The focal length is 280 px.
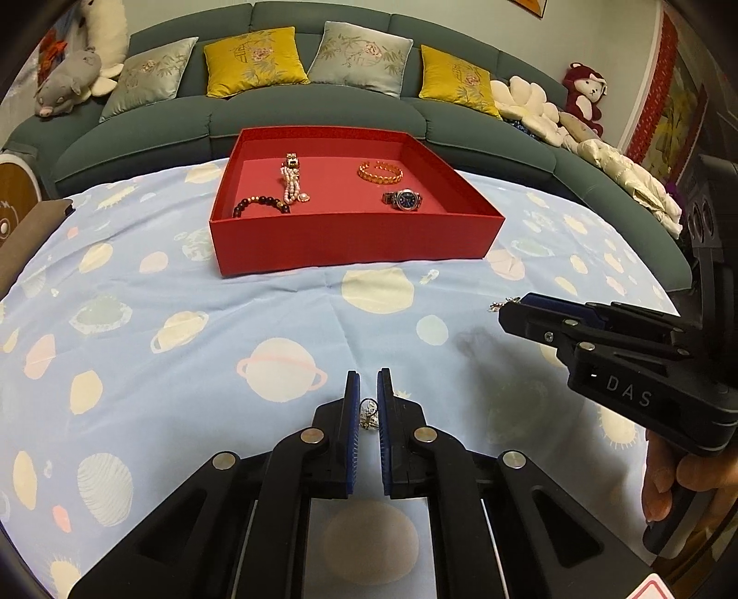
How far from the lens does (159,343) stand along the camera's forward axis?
0.486 ft

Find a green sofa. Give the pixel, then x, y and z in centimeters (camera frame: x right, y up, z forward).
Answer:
[322,110], at (-14.6, 60.6, 70.7)

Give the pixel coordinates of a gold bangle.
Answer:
(380, 171)

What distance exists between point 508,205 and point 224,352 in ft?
1.345

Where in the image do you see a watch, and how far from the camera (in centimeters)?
(403, 200), 28.8 centimeters

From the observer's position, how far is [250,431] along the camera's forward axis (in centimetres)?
13.1

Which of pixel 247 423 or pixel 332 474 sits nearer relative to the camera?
pixel 332 474

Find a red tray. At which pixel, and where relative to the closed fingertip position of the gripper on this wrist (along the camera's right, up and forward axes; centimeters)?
(350, 240), offset (-1.4, 8.5, 7.1)

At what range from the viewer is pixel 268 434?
0.132 meters

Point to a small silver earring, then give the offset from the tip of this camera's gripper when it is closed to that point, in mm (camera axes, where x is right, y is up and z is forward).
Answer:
[369,414], offset (-1, -23, 18)

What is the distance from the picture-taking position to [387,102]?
0.807 m

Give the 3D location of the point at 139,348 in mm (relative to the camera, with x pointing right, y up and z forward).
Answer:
(-152, -25, 142)

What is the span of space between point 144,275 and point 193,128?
752mm

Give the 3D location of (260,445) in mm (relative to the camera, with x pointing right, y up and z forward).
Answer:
(-56, -70, 127)

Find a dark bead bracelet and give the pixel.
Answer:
(262, 201)

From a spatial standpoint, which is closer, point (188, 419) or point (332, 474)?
point (332, 474)

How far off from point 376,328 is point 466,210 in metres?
0.175

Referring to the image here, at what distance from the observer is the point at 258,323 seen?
6.85 inches

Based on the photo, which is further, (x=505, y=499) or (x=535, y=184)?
(x=535, y=184)

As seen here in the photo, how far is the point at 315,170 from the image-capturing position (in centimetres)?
32.8

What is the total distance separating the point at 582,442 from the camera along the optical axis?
0.151 m

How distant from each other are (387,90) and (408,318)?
1208mm

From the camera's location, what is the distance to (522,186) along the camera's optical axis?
455mm
